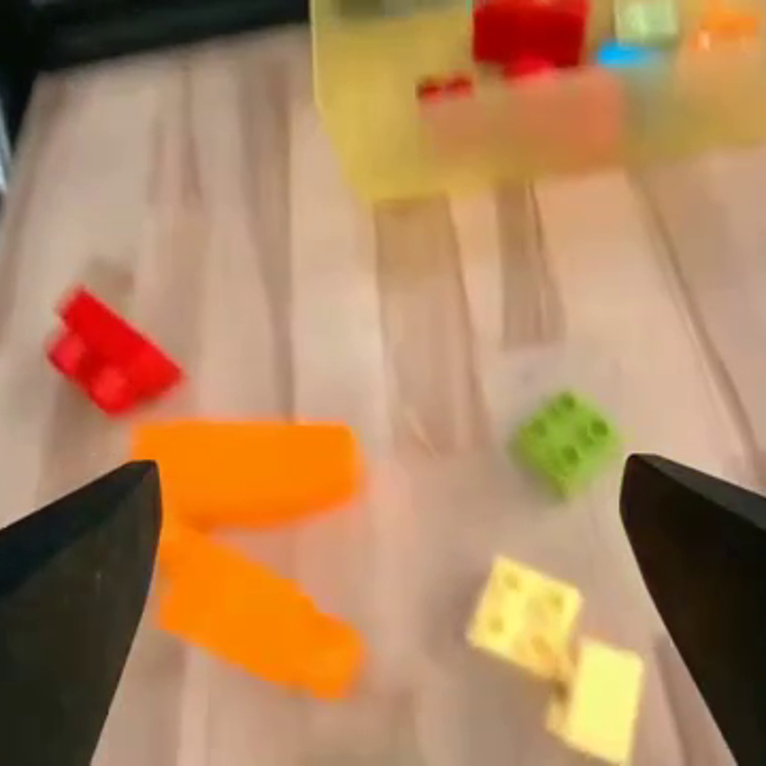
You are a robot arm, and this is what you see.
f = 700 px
Which direction in the picture, right or left, would the red block at x=109, y=350 travel if it were pushed directly toward the gripper?
A) right B) left
-> A)
Looking from the camera, where would a wedge on the lime block at x=564, y=443 stop it from drifting sideways into the red block at x=109, y=350, right or left?
A) right B) left
-> B)
Is a small rightward camera yaw a good way to centre the big yellow tray at x=581, y=107?
A) no B) yes
-> B)
